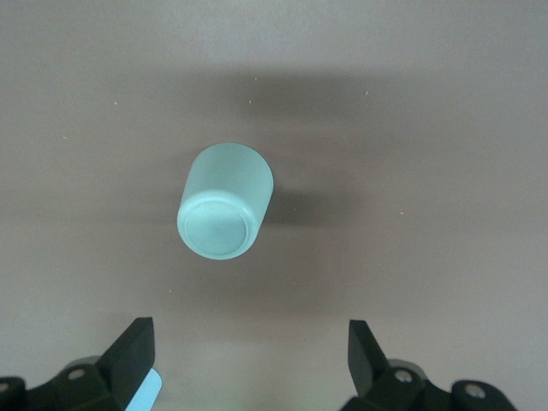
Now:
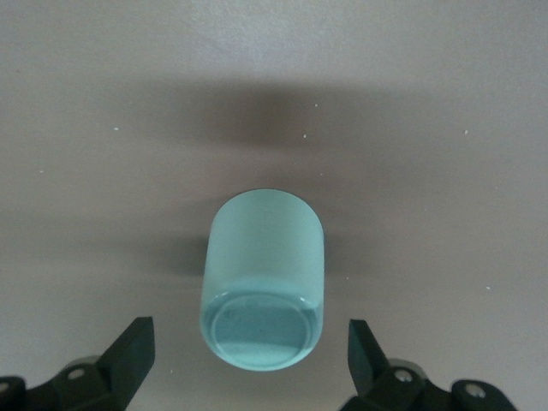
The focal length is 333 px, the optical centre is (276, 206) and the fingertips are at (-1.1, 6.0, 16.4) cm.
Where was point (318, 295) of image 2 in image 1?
[258, 209]
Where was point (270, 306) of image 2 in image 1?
[222, 212]
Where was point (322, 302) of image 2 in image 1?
[262, 216]
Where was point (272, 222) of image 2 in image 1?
[230, 161]
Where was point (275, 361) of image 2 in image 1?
[227, 251]
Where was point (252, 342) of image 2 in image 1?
[211, 237]
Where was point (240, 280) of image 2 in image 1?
[201, 193]
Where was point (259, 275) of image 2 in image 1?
[214, 192]
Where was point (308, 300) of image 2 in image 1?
[249, 211]
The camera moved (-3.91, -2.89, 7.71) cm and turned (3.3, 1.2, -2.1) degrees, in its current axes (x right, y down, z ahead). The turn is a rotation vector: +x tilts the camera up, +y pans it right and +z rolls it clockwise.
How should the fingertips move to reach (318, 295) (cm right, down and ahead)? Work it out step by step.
Match in image 1: (258, 209)
Lens distortion: small
Without the rotation = (258, 209) rotated by (-3.3, -1.2, 2.1) degrees = (250, 227)
Disparity in x = 250 - 318 = -68 px
Pixels from centre = 250 - 276 = -26 px
Depth = (focal length * move right - pixels from centre * move ahead) / disparity = (333 * (-3.91) - (-26) * 7.71) / (-68) = (-1302.03 - (-200.46)) / (-68) = -1101.57 / (-68) = 16.2 cm
Right of the camera = (x - centre x) * depth / focal length = (318 - 276) * 16.2 / 333 = 2.0 cm
Down from the camera = (y - centre y) * depth / focal length = (295 - 206) * 16.2 / 333 = 4.3 cm
From the fingertips = (right, down, depth) - fingertips = (2.0, 4.3, 16.2) - (-1.1, 6.0, 16.4) = (3.1, -1.7, -0.2) cm
If I closed now, would that point be between the fingertips? maybe
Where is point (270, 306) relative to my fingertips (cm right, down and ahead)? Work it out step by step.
Match in image 1: (222, 212)
Lens distortion: small
Without the rotation = (222, 212) rotated by (-3.3, -1.2, 2.1) degrees = (214, 229)
Disparity in y = 229 - 306 = -77 px
Pixels from centre = 229 - 206 = 23 px
Depth = (focal length * move down - pixels from centre * move ahead) / disparity = (333 * (-2.89) - 23 * 7.71) / (-77) = (-962.37 - 177.33) / (-77) = -1139.7 / (-77) = 14.8 cm
Right of the camera = (x - centre x) * depth / focal length = (270 - 276) * 14.8 / 333 = -0.3 cm
Down from the camera = (y - centre y) * depth / focal length = (306 - 206) * 14.8 / 333 = 4.4 cm
From the fingertips = (right, down, depth) - fingertips = (-0.3, 4.4, 14.8) - (-1.1, 6.0, 16.4) = (0.8, -1.6, -1.6) cm
If I closed now, would that point be between the fingertips? maybe
